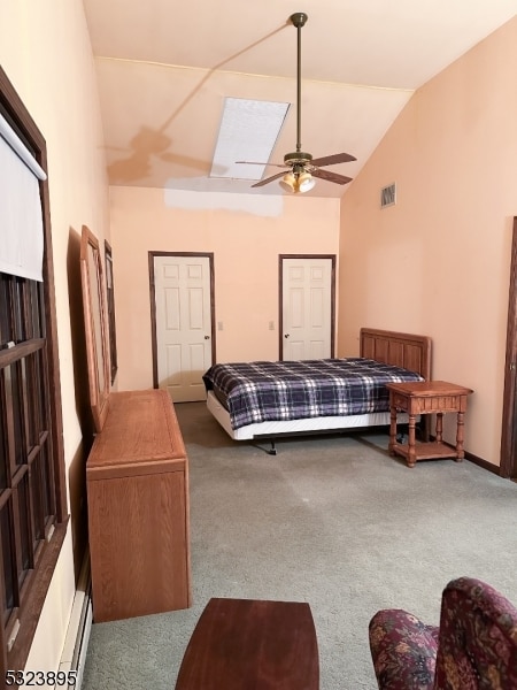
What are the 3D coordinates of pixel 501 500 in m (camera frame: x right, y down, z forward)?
(1.77, 1.13, 3.17)

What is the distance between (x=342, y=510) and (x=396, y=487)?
0.62 metres

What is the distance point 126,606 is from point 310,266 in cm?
545

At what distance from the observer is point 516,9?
3.32 metres

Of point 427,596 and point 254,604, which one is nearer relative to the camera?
point 254,604

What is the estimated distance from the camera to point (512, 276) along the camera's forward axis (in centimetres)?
343

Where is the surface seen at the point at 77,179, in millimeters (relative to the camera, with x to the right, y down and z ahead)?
(-1099, -1001, 2646)

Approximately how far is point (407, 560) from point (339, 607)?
58cm

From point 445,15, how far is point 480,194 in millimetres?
1427

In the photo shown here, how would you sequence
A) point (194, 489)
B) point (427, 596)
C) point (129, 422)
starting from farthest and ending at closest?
point (194, 489) > point (129, 422) > point (427, 596)

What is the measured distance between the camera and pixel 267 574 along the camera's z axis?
90.8 inches

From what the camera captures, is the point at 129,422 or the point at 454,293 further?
the point at 454,293

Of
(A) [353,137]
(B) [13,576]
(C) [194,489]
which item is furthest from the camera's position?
(A) [353,137]

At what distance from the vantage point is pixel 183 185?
5996 millimetres

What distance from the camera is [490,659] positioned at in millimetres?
633

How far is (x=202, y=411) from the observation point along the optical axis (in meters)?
5.85

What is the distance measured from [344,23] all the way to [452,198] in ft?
5.80

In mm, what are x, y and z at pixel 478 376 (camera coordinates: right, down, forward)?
(1933, 278, 3828)

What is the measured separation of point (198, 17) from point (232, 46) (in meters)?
0.46

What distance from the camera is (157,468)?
6.57 ft

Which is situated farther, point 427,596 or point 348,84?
point 348,84

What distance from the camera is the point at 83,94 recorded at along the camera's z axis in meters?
3.05

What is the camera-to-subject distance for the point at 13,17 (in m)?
1.28
